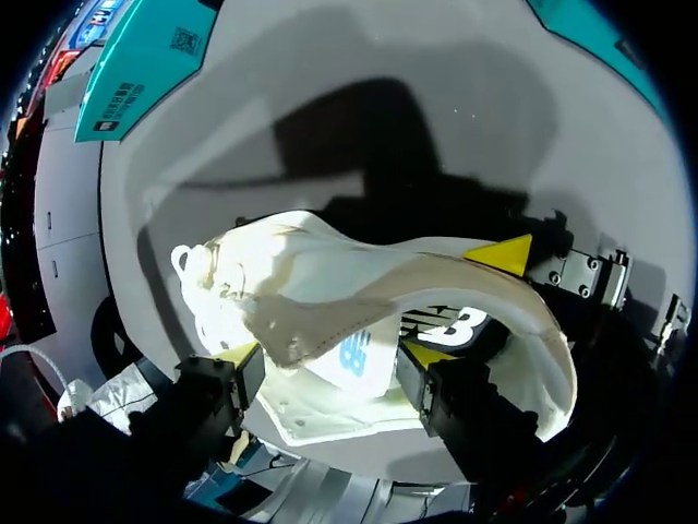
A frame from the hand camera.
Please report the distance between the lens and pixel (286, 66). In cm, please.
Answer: 15.0 cm
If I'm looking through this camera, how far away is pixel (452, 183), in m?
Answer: 0.138 m
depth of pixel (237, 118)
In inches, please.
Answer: 7.1 in
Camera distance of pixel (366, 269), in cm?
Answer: 9.5 cm
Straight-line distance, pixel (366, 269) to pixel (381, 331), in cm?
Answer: 2.7 cm
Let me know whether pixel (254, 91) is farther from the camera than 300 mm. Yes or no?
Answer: No
